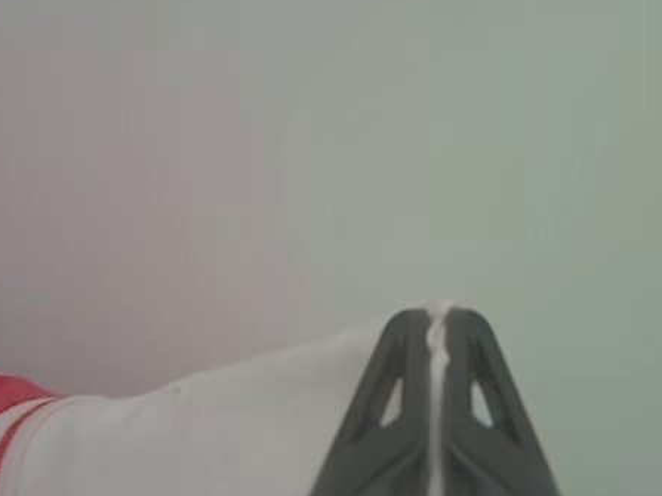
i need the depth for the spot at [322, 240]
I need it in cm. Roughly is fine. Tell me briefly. Estimated at 20 cm.
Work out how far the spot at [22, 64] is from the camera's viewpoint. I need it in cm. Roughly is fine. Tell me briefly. Somewhere near 20 cm.
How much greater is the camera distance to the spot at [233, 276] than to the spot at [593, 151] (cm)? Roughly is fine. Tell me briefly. The spot at [233, 276] is 3 cm farther back.
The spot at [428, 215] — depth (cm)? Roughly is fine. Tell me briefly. 20 cm, roughly.
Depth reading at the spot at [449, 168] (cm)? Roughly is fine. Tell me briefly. About 19 cm from the camera.
